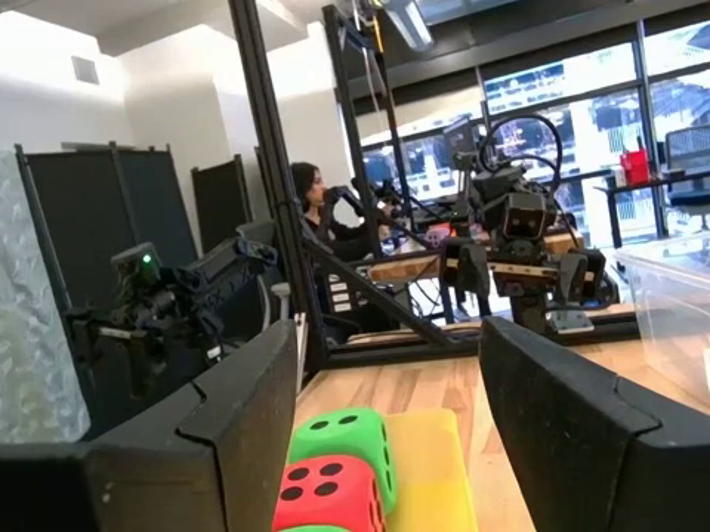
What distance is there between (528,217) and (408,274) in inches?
52.83

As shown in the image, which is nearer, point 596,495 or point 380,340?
point 596,495

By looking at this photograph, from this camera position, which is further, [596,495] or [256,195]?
[256,195]

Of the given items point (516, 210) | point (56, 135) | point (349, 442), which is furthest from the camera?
point (56, 135)

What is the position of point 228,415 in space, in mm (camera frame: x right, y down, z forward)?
(-17, 20, 65)

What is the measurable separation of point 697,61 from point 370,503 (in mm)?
4901

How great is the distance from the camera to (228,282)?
3.278ft

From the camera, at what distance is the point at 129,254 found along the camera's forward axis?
2.925ft

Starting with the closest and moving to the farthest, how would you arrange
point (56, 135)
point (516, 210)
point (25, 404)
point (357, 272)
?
point (516, 210)
point (357, 272)
point (25, 404)
point (56, 135)

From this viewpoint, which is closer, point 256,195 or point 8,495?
point 8,495

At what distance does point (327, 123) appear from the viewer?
4112 millimetres

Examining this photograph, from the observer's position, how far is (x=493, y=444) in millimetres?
505

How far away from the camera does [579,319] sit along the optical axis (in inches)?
29.22

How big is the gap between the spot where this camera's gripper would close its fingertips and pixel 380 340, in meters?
0.804

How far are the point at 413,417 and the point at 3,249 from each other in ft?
9.100

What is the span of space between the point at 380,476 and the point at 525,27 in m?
4.633

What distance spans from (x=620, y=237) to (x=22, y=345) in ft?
14.469

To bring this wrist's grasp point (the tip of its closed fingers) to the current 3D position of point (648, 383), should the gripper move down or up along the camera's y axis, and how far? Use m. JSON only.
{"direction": "down", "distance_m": 0.119}

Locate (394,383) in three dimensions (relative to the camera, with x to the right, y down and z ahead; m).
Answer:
(0.059, 0.176, 0.725)

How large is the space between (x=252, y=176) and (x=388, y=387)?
3.645 meters

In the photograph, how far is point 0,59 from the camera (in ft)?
10.212

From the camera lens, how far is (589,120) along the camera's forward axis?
4193 mm

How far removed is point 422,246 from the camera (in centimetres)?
218.6

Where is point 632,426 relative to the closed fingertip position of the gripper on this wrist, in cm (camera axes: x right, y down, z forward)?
(2.7, 0.3, -4.6)

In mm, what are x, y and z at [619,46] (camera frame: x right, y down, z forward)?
(2247, -1869, 4065)

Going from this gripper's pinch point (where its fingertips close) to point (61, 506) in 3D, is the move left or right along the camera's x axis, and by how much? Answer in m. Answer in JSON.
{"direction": "left", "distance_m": 0.032}

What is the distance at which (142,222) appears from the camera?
3.296 metres
